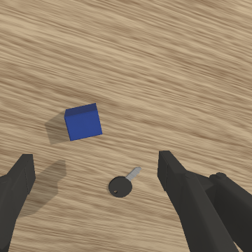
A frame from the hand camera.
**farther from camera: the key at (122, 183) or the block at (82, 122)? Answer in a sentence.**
Comparing how far the key at (122, 183) and the block at (82, 122) are from the camera, the farther is the key.

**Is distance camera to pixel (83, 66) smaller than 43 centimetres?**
yes

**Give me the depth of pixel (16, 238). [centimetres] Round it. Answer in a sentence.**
Pixel (16, 238) has a depth from the camera of 26 centimetres.

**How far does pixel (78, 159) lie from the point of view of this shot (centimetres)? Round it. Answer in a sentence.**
The estimated depth of pixel (78, 159) from the camera is 24 centimetres.

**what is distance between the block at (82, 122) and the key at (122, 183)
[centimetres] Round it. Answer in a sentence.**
The real-world distance between the block at (82, 122) and the key at (122, 183) is approximately 9 centimetres.

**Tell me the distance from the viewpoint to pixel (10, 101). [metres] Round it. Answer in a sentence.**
Pixel (10, 101) has a depth from the camera of 0.21 metres.

